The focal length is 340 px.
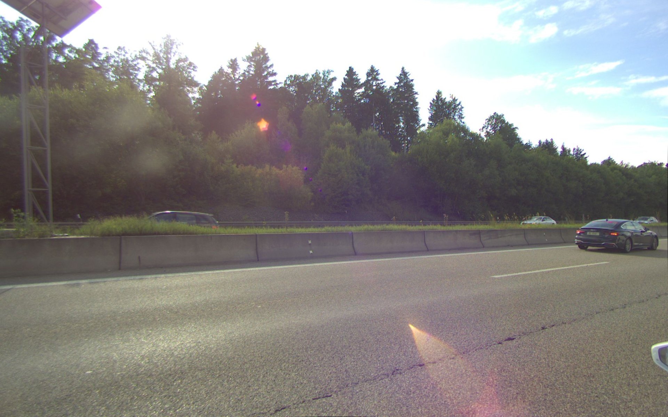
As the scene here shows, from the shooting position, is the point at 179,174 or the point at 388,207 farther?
the point at 388,207

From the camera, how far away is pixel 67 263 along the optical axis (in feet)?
26.3

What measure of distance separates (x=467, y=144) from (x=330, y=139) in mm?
20480

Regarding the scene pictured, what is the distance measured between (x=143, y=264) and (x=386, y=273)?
243 inches

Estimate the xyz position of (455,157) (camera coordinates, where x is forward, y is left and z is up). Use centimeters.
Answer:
(4711, -1644, 711)

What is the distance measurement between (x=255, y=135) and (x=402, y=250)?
47.3 metres

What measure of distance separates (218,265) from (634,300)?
884 cm

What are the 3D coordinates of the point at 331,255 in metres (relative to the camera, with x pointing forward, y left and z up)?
(11.16, 0.18, -1.40)

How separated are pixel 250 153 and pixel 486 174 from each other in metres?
35.6

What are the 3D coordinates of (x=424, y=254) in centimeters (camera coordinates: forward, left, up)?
(1187, -304, -144)

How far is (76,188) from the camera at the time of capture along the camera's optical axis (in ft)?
92.9

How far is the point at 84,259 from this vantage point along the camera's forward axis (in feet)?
27.0

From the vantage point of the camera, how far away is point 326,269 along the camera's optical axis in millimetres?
8707

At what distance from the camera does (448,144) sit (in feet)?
151

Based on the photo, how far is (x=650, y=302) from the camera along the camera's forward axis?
232 inches

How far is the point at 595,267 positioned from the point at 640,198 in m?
91.3

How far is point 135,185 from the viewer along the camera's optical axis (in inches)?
1129

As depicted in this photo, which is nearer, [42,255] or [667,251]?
[42,255]

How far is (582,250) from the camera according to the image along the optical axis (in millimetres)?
13885

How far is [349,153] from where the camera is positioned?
42.2 meters

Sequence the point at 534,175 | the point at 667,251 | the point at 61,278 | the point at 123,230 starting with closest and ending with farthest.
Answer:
the point at 61,278 → the point at 123,230 → the point at 667,251 → the point at 534,175

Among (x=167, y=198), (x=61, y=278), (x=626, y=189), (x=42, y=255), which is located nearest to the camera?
(x=61, y=278)
